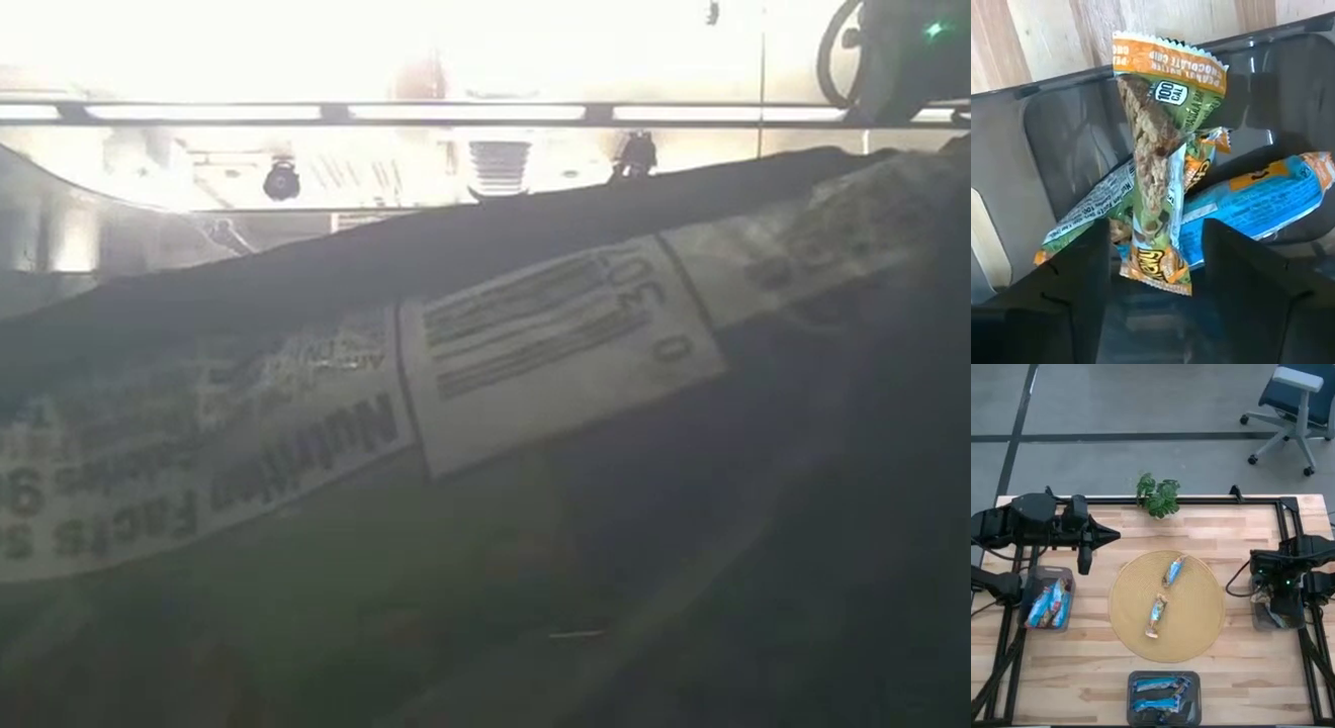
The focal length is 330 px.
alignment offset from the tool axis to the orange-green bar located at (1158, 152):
Left: 0.00 m; up: 0.02 m.
